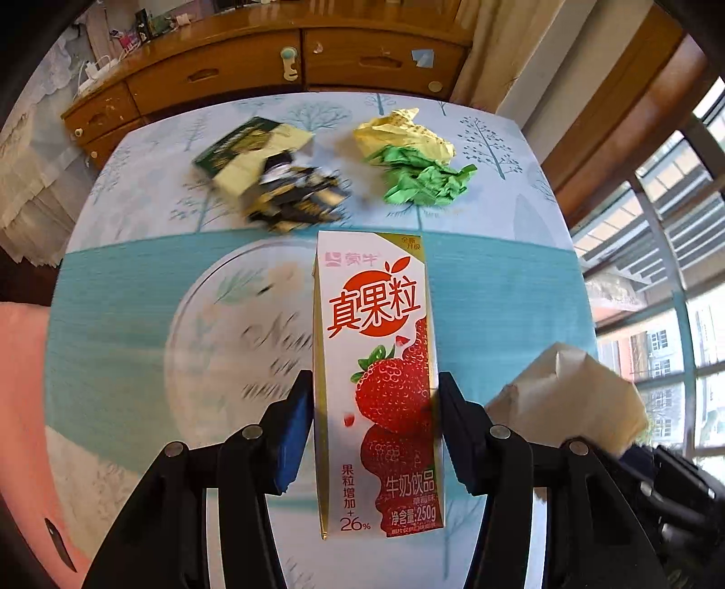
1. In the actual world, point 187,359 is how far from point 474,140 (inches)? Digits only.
15.1
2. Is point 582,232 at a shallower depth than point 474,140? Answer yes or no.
No.
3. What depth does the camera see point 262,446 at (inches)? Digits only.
2.8
